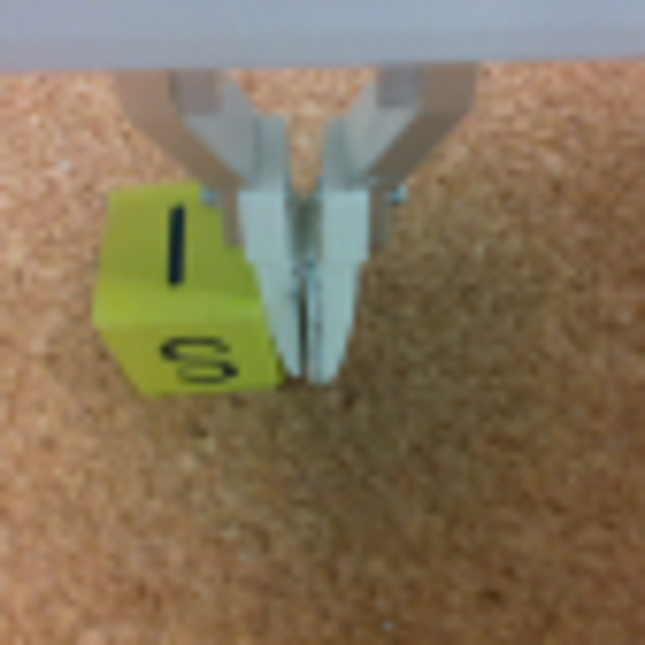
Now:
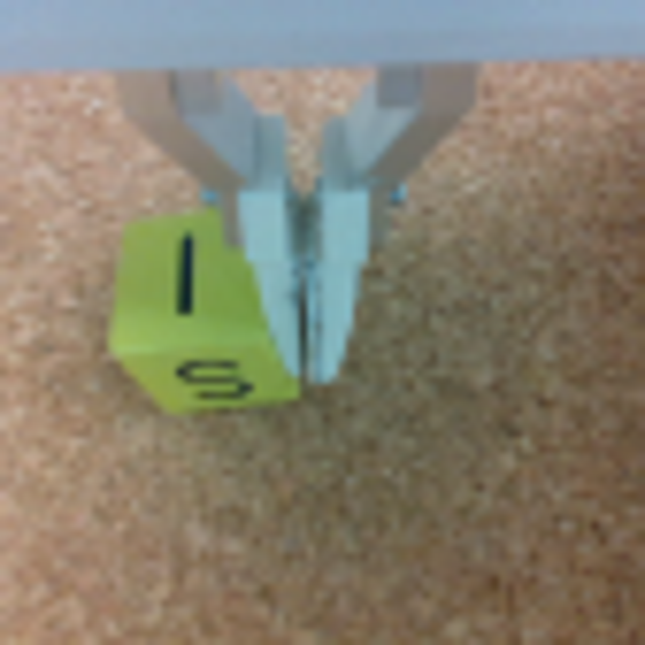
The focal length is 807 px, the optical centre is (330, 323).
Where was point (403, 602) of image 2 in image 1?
[42, 607]
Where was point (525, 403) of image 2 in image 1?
[217, 402]
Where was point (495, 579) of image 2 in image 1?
[143, 585]
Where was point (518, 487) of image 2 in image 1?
[189, 489]
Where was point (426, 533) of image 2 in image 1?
[83, 535]
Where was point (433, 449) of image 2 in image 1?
[112, 447]
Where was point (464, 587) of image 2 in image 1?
[110, 592]
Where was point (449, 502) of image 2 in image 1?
[115, 503]
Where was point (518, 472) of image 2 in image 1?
[193, 473]
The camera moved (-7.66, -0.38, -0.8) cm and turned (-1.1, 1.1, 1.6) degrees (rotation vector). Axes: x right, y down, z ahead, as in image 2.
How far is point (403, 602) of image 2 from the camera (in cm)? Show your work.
In image 1: (42, 607)
Lens distortion: small
With the camera's turn undone = (42, 607) rotated by (1.1, -1.1, -1.6) degrees = (34, 600)
Shift in x = 34 − 403 = -369 px
Pixels from centre = 34 − 330 = -296 px
Depth = (focal length × move right − pixels from centre × move ahead) ÷ shift = (807 × (-7.66) − (-296) × (-0.8)) ÷ (-369) = (-6181.62 − 236.8) ÷ (-369) = -6418.42 ÷ (-369) = 17.4 cm
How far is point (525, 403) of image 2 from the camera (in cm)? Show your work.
In image 1: (217, 402)
Lens distortion: small
With the camera's turn undone = (217, 402) rotated by (1.1, -1.1, -1.6) degrees = (203, 390)
Shift in x = 203 − 525 = -322 px
Pixels from centre = 203 − 330 = -127 px
Depth = (focal length × move right − pixels from centre × move ahead) ÷ shift = (807 × (-7.66) − (-127) × (-0.8)) ÷ (-322) = (-6181.62 − 101.6) ÷ (-322) = -6283.22 ÷ (-322) = 19.5 cm
